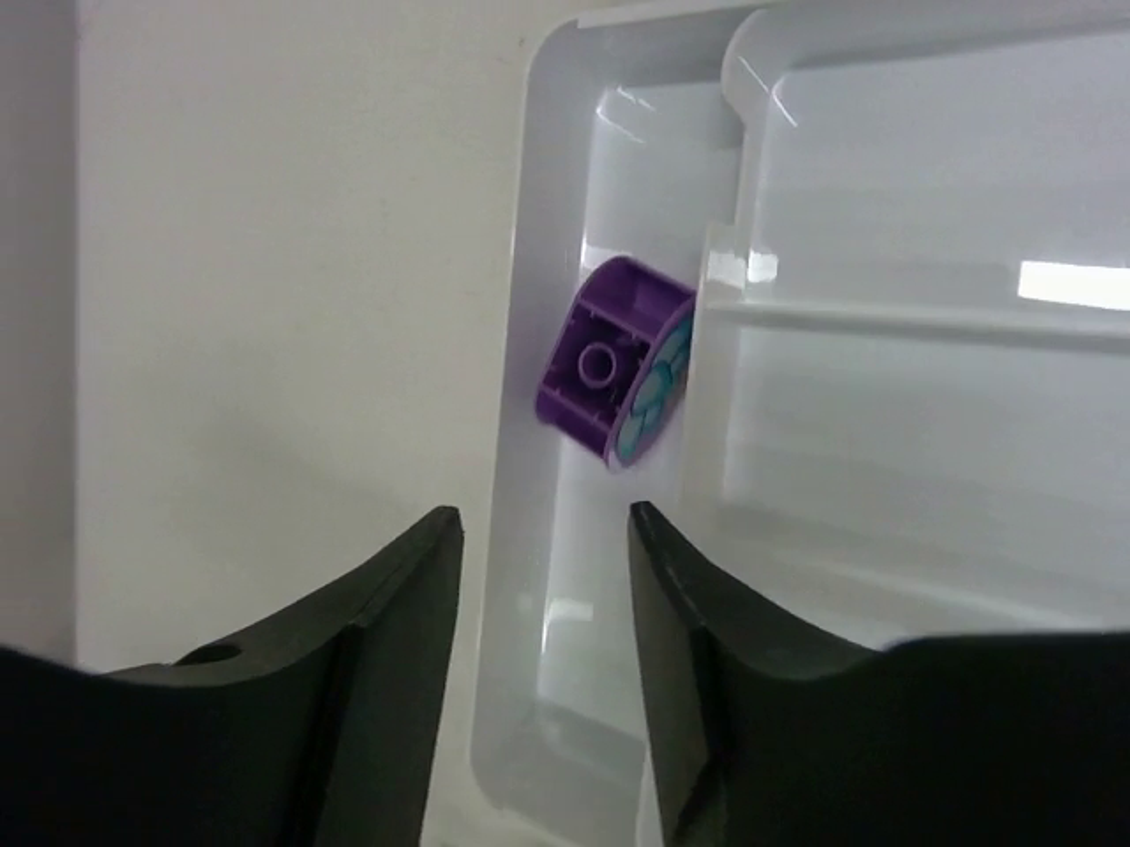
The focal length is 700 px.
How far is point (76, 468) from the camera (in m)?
0.505
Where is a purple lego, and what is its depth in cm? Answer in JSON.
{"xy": [613, 378], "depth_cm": 21.3}
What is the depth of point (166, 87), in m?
0.410
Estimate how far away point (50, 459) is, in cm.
54.6
